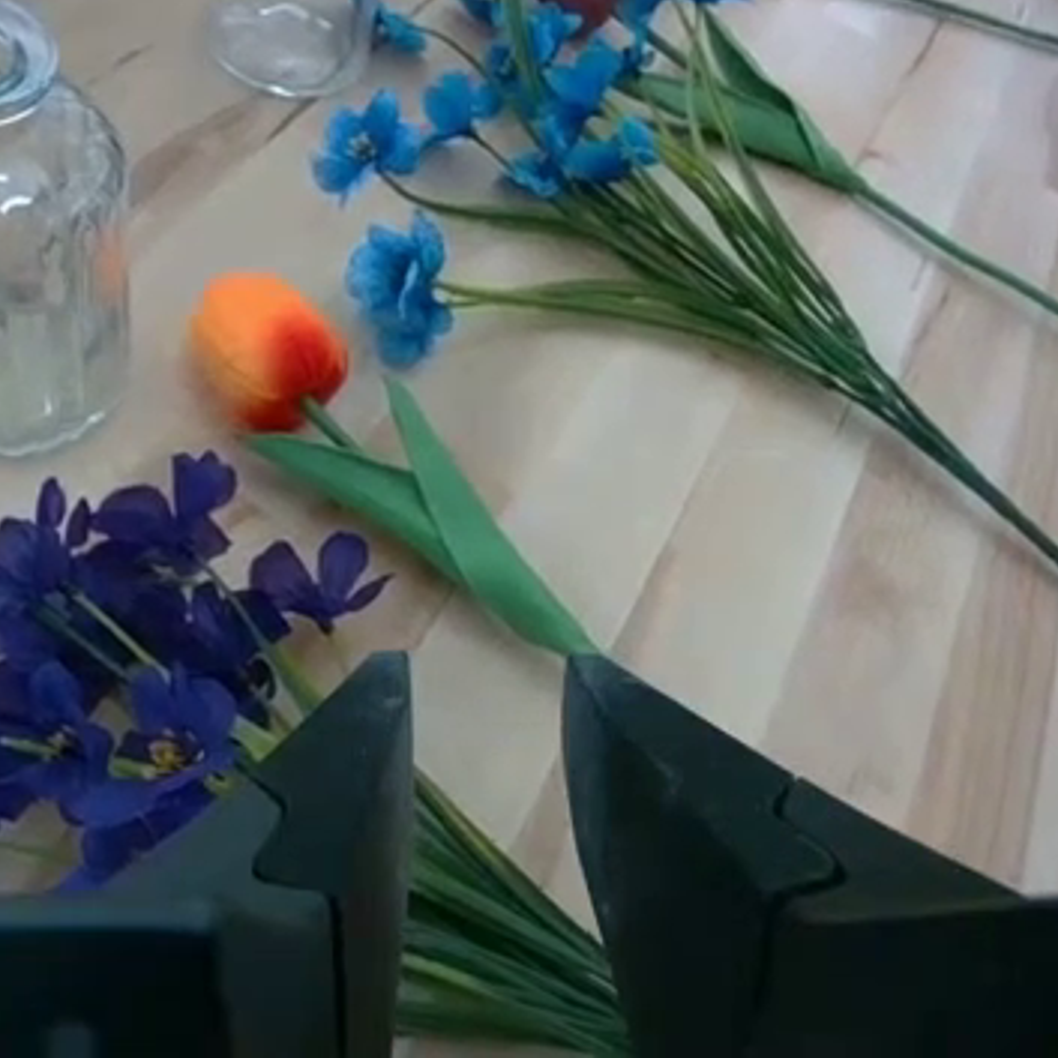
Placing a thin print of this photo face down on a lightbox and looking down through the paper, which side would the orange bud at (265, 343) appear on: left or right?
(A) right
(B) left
A
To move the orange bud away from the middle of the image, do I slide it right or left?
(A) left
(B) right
A
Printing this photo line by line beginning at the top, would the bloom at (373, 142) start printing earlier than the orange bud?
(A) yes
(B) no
A
